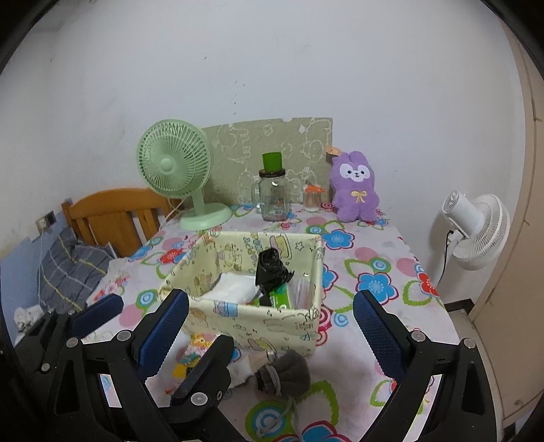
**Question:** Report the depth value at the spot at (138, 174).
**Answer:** 71.0 centimetres

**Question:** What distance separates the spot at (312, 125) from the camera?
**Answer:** 57.4 centimetres

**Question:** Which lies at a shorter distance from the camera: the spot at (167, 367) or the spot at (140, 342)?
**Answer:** the spot at (140, 342)

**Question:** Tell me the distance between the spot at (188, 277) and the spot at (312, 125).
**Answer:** 54.8 centimetres

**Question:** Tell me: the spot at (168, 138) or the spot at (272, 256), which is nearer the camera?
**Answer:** the spot at (272, 256)

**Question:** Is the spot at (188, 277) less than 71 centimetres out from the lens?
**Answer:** yes

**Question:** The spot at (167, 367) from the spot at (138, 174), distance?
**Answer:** 75.9 centimetres

